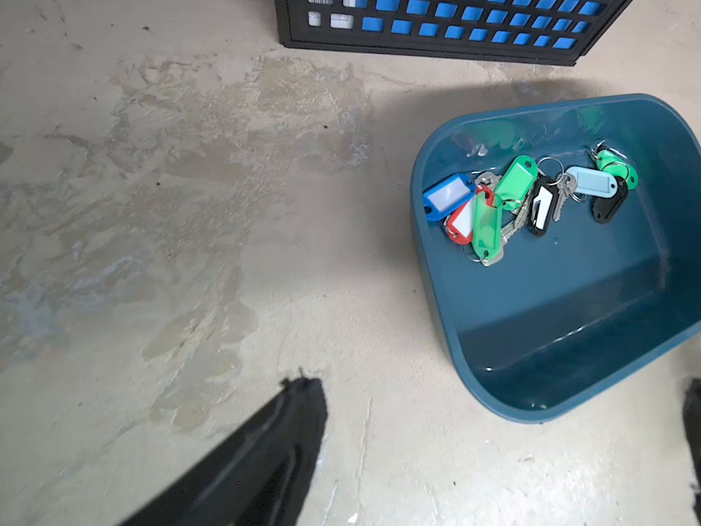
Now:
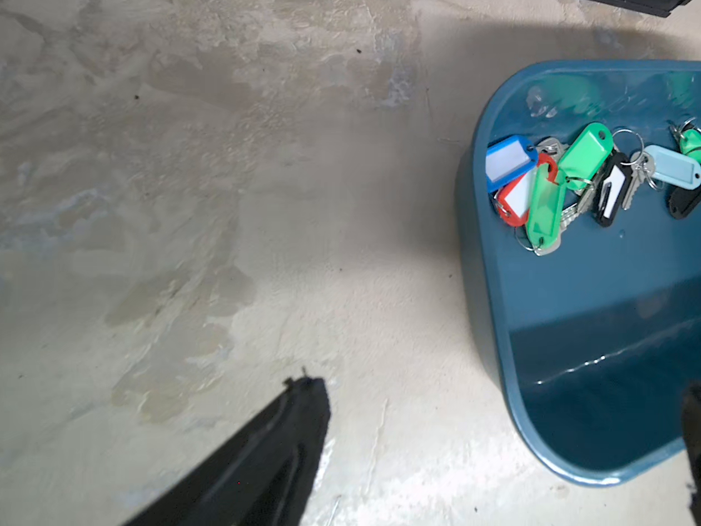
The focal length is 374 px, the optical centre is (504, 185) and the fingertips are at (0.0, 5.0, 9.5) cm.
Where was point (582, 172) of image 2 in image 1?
[514, 195]
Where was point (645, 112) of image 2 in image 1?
[562, 141]
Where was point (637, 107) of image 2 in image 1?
[554, 137]
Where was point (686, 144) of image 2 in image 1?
[601, 162]
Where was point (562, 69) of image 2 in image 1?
[483, 118]
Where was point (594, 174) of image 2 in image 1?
[525, 195]
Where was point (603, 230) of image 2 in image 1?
[539, 239]
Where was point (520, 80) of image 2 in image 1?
[443, 132]
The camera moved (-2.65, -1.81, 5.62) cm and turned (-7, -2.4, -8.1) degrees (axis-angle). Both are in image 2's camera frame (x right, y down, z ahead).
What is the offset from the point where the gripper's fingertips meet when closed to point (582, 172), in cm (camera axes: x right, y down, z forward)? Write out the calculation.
Same point in image 1: (514, 195)
Lens distortion: small
With the camera's turn undone = (514, 195) rotated by (7, 2.4, 8.1) degrees = (531, 152)
Disparity in x = 531 - 582 = -51 px
Pixels from centre = 531 - 504 = 27 px
Depth = (focal length * move right - pixels from centre * move ahead) / disparity = (374 * (-2.65) - 27 * 5.62) / (-51) = (-991.1 - 151.74) / (-51) = -1142.84 / (-51) = 22.4 cm
Right of the camera = (x - centre x) * depth / focal length = (582 - 504) * 22.4 / 374 = 4.7 cm
Down from the camera = (y - centre y) * depth / focal length = (172 - 185) * 22.4 / 374 = -0.8 cm
Offset = (right, down, depth) - fingertips = (4.7, -0.8, 22.4) - (0.0, 5.0, 9.5) = (4.7, -5.8, 12.9) cm
Would closing now pinch that exact spot? no
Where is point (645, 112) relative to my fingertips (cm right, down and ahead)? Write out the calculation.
Same point in image 1: (562, 141)
Lens distortion: small
With the camera's turn undone = (562, 141) rotated by (7, 2.4, 8.1) degrees = (589, 103)
Disparity in x = 589 - 645 = -56 px
Pixels from centre = 589 - 504 = 85 px
Depth = (focal length * move right - pixels from centre * move ahead) / disparity = (374 * (-2.65) - 85 * 5.62) / (-56) = (-991.1 - 477.7) / (-56) = -1468.8 / (-56) = 26.2 cm
Right of the camera ≈ 9.9 cm
Down from the camera ≈ -4.8 cm
Offset = (right, down, depth) - fingertips = (9.9, -4.8, 26.2) - (0.0, 5.0, 9.5) = (9.9, -9.8, 16.7) cm
Would closing now pinch that exact spot? no
